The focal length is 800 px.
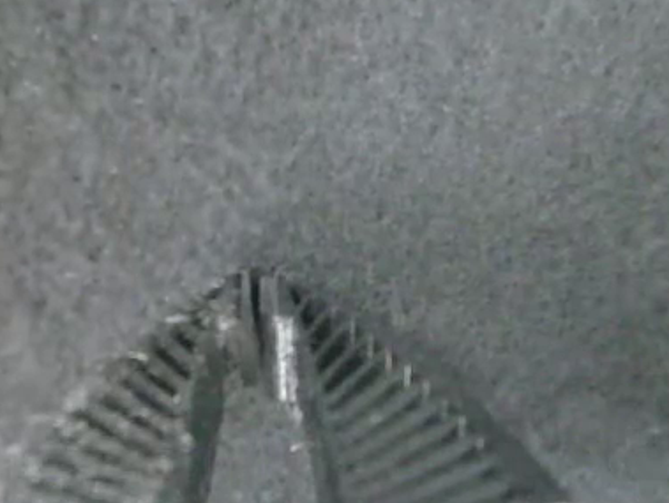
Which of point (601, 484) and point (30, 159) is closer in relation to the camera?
point (30, 159)

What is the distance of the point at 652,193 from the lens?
11.8 centimetres

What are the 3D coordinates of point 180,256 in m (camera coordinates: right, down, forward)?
(-0.023, 0.001, 0.118)

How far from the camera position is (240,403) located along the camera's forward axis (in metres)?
0.125

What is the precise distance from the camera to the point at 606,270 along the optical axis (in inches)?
4.79

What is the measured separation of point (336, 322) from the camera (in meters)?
0.110

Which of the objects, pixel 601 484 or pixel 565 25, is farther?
pixel 601 484

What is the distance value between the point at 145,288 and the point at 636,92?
76mm

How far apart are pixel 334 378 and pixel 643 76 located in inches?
2.37

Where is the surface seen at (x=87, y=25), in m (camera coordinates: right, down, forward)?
(-0.034, -0.031, 0.107)

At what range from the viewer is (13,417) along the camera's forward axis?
12.6 cm

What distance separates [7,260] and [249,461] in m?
0.048

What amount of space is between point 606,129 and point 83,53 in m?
0.074

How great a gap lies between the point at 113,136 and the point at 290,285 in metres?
0.033

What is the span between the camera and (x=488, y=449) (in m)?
0.089

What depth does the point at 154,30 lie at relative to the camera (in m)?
0.107

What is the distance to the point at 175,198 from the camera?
0.378ft

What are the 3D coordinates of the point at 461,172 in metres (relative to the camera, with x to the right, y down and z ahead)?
(0.018, -0.011, 0.116)

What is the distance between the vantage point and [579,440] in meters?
0.131

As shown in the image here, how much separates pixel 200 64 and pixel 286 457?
0.062 metres
